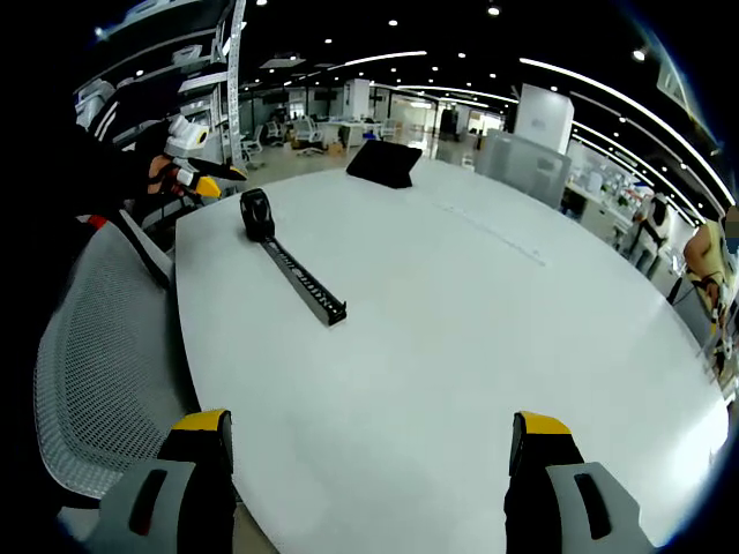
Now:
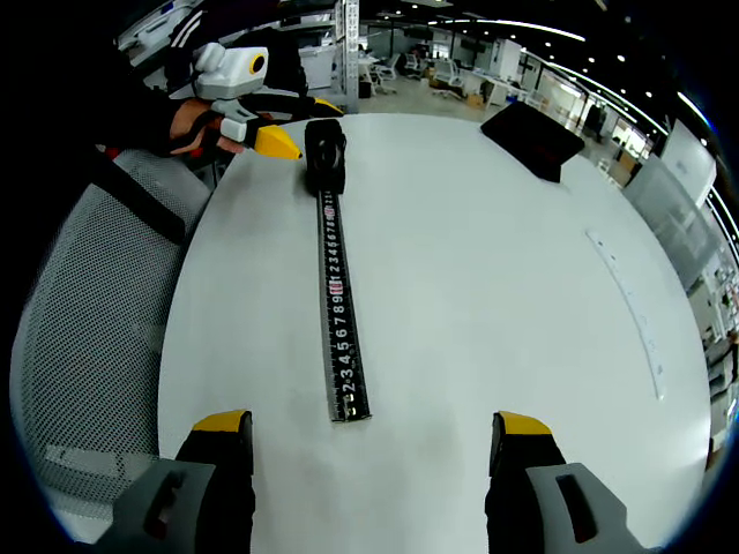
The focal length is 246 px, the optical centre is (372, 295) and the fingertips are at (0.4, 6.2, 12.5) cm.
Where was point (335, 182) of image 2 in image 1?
[268, 230]
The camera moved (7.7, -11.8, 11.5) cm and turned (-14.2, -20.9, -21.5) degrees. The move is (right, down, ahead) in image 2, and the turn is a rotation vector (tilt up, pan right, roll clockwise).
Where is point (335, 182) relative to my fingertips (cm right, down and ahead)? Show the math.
Match in image 1: (268, 230)
Lens distortion: too large to triangulate
Depth by eye ≈ 26.1 cm
Right of the camera ≈ -4.3 cm
Down from the camera ≈ -13.0 cm
Offset = (right, down, depth) - fingertips = (-4.3, -13.0, 26.1) - (0.4, 6.2, 12.5) = (-4.7, -19.2, 13.6) cm
Between the fingers? no
